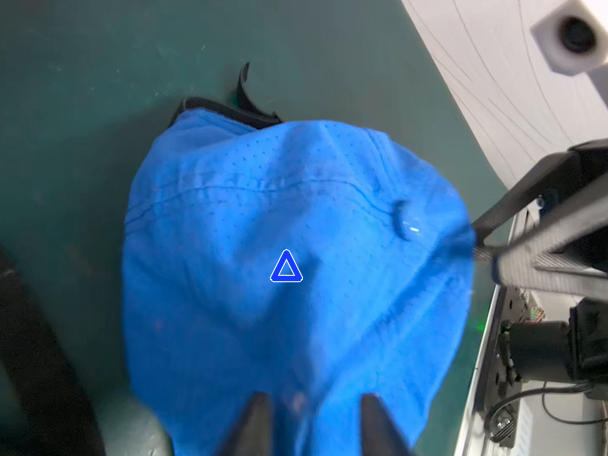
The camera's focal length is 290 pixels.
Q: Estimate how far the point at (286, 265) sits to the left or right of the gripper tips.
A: 0.9cm to the left
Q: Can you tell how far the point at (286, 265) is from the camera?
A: Around 9.3cm
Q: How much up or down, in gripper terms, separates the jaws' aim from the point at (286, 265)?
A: 4.1cm up
